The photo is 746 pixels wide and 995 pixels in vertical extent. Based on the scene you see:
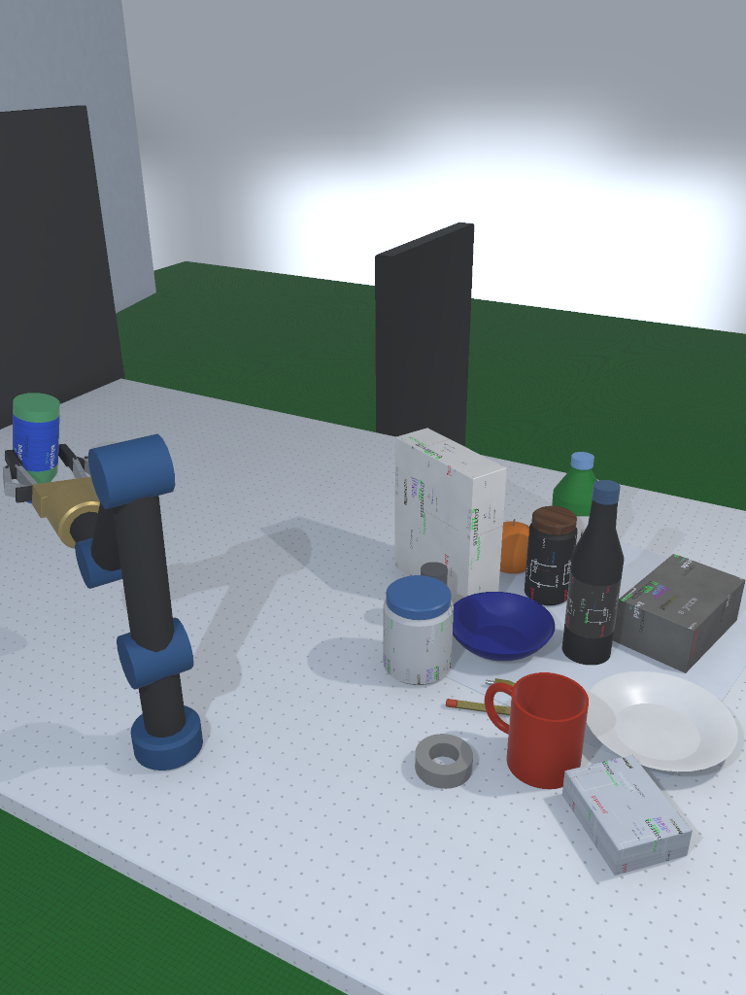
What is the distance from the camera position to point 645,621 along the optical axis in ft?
3.59

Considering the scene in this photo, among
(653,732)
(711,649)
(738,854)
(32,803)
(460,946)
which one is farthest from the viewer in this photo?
(711,649)

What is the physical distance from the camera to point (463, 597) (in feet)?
3.86

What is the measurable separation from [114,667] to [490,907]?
21.47 inches

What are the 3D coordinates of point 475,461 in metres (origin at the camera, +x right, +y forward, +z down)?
(0.131, 1.139, -0.046)

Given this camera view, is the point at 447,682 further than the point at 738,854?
Yes

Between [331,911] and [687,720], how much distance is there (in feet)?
1.50

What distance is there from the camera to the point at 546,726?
88.0cm

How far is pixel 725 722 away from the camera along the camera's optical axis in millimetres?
975

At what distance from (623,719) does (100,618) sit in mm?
678

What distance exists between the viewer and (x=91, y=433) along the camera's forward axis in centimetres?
175.5

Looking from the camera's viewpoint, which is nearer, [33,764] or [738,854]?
[738,854]

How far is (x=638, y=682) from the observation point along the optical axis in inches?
40.95

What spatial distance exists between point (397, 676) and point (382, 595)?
0.19m

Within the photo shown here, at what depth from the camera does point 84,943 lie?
66.67 inches

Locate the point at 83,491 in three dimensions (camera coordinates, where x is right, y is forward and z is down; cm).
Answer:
(-35.5, 109.3, -0.8)

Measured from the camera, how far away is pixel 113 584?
4.161 feet

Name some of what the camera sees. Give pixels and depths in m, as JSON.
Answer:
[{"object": "jar", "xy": [550, 555], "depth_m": 1.169}, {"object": "box", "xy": [449, 511], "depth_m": 1.153}]
